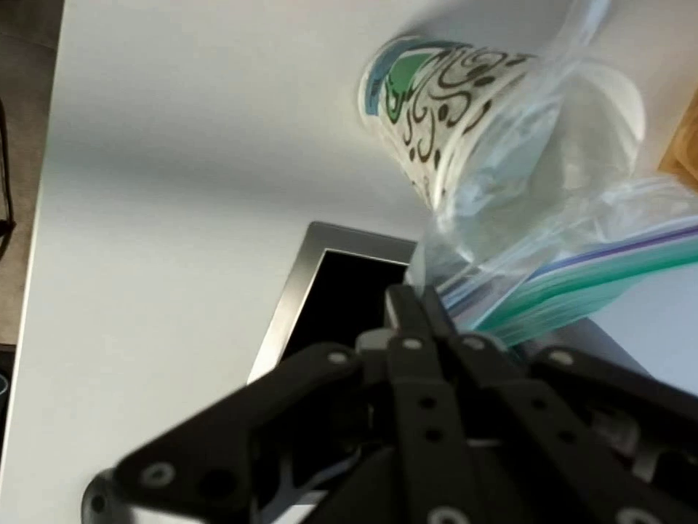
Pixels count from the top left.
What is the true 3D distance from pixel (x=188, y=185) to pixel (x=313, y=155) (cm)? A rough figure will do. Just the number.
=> 7
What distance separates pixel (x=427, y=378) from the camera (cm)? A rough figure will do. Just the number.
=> 11
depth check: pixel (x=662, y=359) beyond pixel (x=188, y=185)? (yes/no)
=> yes
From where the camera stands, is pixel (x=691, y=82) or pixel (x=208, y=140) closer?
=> pixel (x=208, y=140)
